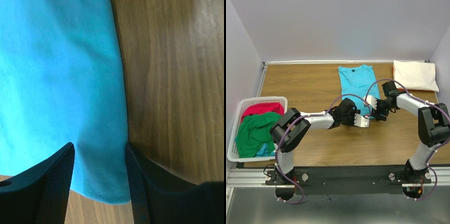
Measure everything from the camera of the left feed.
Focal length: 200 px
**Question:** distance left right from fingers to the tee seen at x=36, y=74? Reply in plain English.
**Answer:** 56 mm left.

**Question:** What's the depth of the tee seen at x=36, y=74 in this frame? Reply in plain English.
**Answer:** The tee seen at x=36, y=74 sits about 171 mm away.

